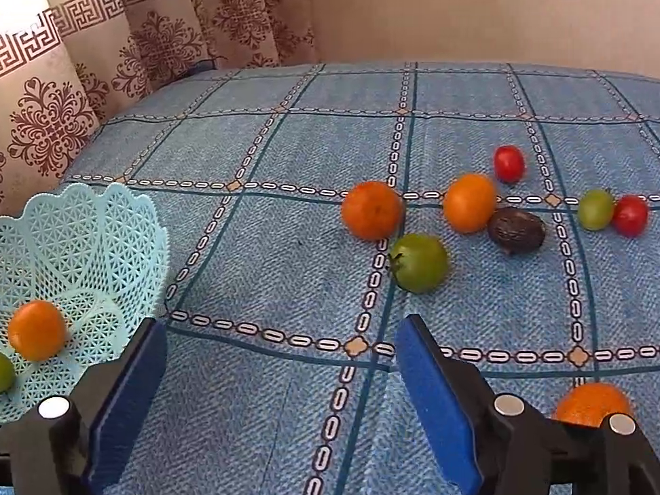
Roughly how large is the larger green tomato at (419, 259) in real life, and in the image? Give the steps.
Real size ≈ 3.4 cm
Opposite edges: (419, 233), (419, 294)
Size in pixels = 294 - 233 = 61 px
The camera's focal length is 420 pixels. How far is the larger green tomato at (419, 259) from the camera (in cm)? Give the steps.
Distance = focal length * real size / size in pixels = 420 * 3.4 / 61 = 23.4 cm
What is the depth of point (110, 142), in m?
0.457
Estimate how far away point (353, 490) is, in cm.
15.5
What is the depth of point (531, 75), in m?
0.418
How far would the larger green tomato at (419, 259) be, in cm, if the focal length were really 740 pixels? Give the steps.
Distance = focal length * real size / size in pixels = 740 * 3.4 / 61 = 41.2 cm
